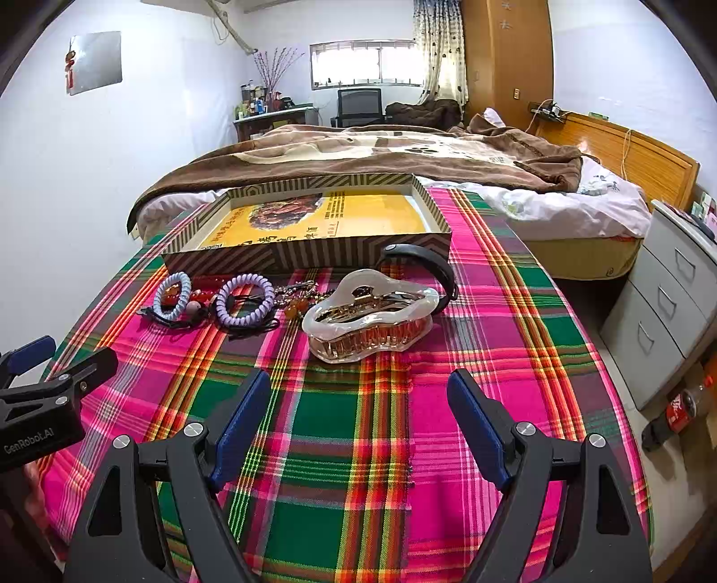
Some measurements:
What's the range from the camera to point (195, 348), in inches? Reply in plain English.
Relative to the camera, point (195, 348) sits at a depth of 7.7 inches.

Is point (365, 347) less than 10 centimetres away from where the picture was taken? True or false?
False.

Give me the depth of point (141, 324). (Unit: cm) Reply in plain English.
From the viewpoint of this photo, point (141, 324) is 21.9 centimetres away.

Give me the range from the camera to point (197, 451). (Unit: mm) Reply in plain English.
Relative to the camera, point (197, 451) sits at a depth of 62 millimetres.

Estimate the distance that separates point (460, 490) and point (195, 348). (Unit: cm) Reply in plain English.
The real-world distance between point (460, 490) and point (195, 348) is approximately 21.2 centimetres.

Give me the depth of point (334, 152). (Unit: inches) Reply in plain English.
The estimated depth of point (334, 152) from the camera is 37.8 inches.

